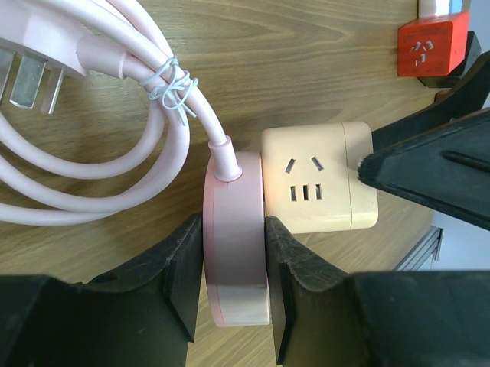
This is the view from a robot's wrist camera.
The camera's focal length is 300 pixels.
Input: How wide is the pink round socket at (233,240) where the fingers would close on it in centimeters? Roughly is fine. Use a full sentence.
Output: Side to side, the width of the pink round socket at (233,240) is about 3 cm.
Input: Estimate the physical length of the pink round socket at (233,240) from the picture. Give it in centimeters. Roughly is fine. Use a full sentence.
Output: The span of the pink round socket at (233,240) along its longest direction is 7 cm.
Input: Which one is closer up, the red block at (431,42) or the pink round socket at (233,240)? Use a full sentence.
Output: Looking at the red block at (431,42) and the pink round socket at (233,240), what sits nearer the lens is the pink round socket.
